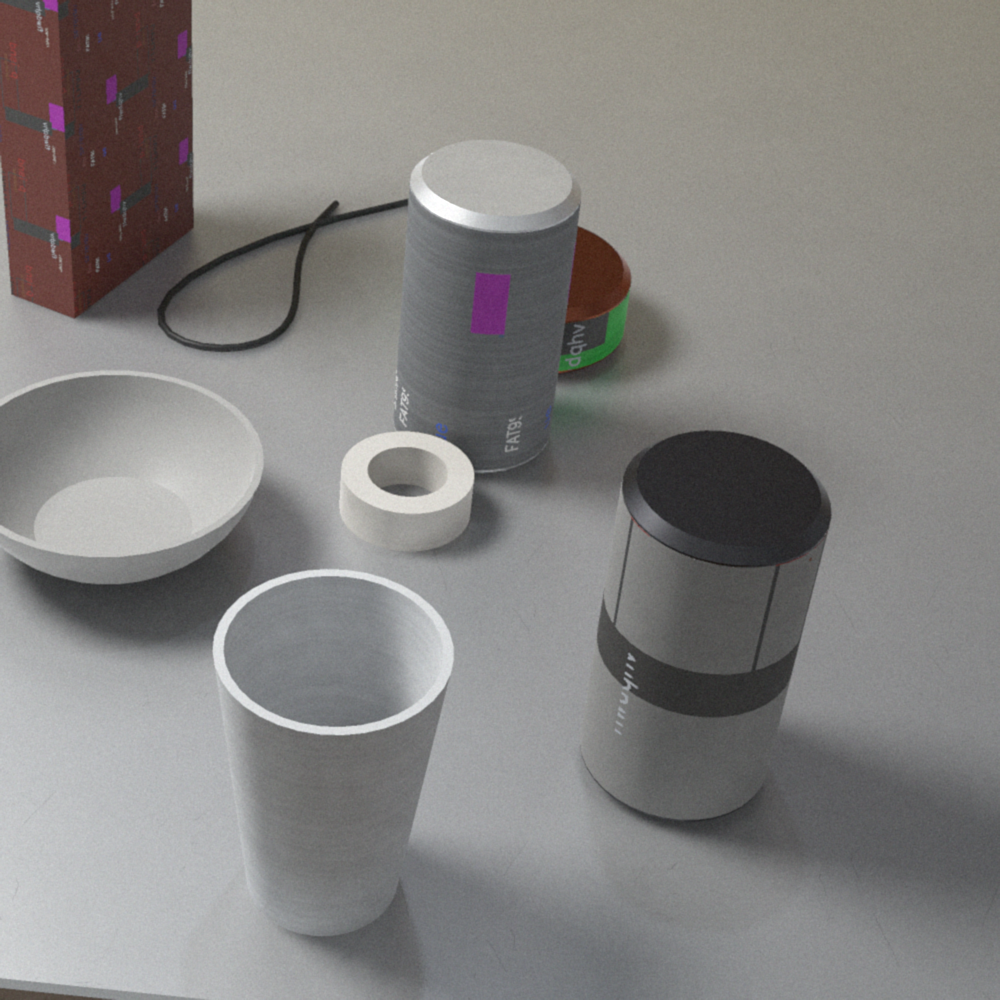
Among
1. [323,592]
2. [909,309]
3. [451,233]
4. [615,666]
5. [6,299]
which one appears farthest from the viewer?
[909,309]

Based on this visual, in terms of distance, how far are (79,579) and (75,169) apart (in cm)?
20.5

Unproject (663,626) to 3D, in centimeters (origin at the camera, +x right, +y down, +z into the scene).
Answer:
(5.1, 3.9, 60.4)

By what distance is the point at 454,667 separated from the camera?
2.318 feet

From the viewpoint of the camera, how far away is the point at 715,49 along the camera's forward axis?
1.130 metres

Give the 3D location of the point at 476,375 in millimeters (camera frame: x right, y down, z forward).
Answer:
(-9, -49, 761)

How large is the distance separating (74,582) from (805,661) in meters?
0.274

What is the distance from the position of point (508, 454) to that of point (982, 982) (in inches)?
11.26

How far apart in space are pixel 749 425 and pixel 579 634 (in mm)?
161

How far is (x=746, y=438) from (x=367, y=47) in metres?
0.543

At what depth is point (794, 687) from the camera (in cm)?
71.5

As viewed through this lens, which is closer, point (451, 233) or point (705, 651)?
point (705, 651)

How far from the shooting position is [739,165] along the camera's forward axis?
102.3 cm

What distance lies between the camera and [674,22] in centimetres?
115.3

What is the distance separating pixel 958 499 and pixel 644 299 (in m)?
0.184

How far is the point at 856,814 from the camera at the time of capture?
0.668 metres

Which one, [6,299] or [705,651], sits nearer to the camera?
[705,651]

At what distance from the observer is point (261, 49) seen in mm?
1077

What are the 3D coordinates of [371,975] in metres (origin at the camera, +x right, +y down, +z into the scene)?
(-0.040, 0.146, 0.597)

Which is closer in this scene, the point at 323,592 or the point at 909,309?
the point at 323,592

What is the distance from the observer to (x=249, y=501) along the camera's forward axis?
2.346 ft

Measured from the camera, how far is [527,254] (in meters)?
0.729

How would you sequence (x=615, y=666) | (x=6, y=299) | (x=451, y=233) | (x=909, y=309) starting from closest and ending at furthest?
(x=615, y=666) → (x=451, y=233) → (x=6, y=299) → (x=909, y=309)
